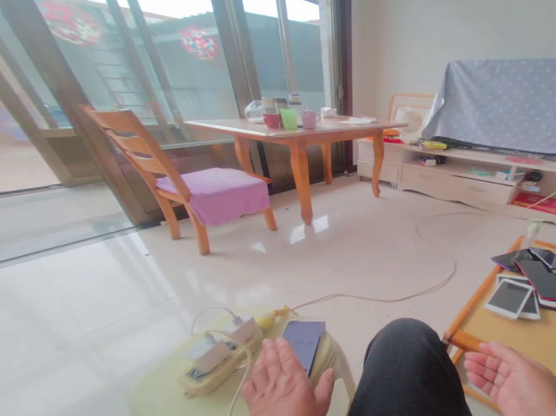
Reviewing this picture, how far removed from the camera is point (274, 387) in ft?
1.393

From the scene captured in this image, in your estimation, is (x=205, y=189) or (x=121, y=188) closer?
(x=205, y=189)

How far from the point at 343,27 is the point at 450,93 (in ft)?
3.790

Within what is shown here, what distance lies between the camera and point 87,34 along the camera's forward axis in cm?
302.0

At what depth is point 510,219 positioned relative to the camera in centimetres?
152.3

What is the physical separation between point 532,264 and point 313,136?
1328mm

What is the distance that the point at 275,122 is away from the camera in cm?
159.4

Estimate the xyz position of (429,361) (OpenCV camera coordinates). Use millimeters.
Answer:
(239, 338, 409)

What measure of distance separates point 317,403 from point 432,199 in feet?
6.906

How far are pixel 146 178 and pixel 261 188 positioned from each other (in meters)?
0.618

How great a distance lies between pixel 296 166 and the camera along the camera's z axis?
1.694 metres

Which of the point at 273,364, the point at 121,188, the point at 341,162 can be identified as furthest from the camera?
the point at 341,162

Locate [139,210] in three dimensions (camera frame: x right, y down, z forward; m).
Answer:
(-0.830, 0.025, 2.334)

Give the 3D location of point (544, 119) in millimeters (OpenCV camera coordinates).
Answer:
(1700, -803, 1423)

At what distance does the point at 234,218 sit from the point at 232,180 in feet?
0.896

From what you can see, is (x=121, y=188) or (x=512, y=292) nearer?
(x=512, y=292)

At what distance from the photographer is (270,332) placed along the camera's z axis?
59.1 centimetres

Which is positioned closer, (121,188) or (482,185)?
(482,185)

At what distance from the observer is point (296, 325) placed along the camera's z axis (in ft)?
1.921

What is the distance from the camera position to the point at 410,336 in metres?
0.450

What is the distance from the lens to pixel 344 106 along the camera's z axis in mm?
2661

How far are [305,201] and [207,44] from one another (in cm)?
265.1

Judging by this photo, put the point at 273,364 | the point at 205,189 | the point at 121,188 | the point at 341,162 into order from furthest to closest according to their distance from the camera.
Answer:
the point at 341,162 > the point at 121,188 > the point at 205,189 > the point at 273,364
